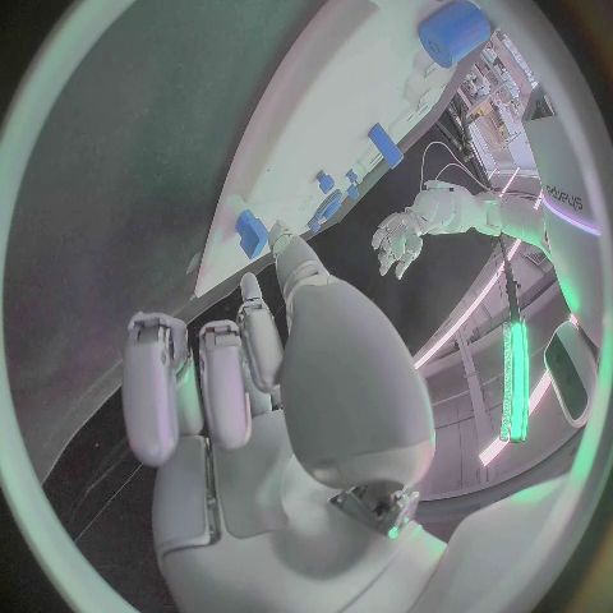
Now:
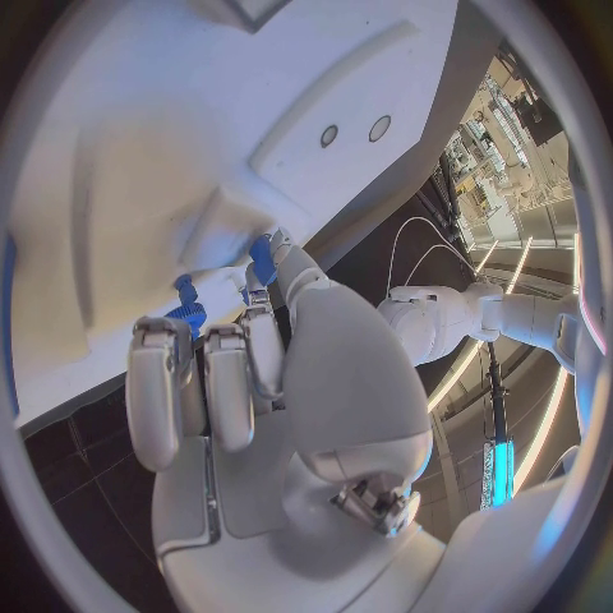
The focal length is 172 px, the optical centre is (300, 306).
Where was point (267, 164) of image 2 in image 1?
[393, 127]
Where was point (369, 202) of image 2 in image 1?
[407, 136]
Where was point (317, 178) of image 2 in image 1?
[399, 130]
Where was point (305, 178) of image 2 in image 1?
[397, 130]
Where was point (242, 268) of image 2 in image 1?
[357, 172]
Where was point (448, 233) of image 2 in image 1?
[463, 154]
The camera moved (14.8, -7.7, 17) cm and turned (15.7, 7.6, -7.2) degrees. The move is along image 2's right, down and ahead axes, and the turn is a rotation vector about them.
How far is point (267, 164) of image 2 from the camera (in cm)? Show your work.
In image 1: (393, 127)
Lens distortion: too large to triangulate
Depth by eye ~ 7.6 cm
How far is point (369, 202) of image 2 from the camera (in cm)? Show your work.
In image 1: (407, 136)
Lens distortion: too large to triangulate
Depth by eye ~ 25.5 cm
